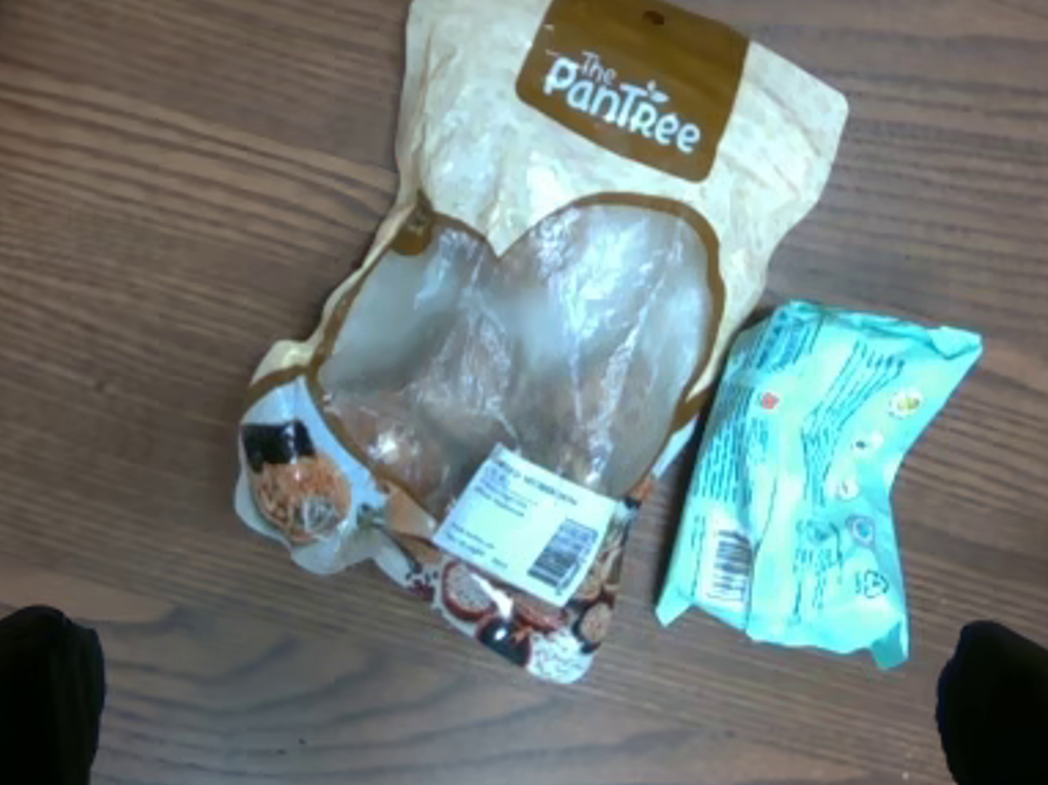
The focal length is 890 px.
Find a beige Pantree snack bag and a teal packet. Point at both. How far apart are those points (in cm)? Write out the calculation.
Beige Pantree snack bag: pixel (465, 426), depth ≈ 27.6 cm
Teal packet: pixel (843, 380), depth ≈ 28.5 cm
Difference in the image plane ≈ 12.2 cm
Depth difference = 28.5 - 27.6 = 0.9 cm
Distance = sqrt(difference in the image plane^2 + depth difference^2) = sqrt(12.2^2 + 0.9^2) = 12.2 cm
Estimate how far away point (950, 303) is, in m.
0.325
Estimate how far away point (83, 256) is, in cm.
29.9
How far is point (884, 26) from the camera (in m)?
0.325
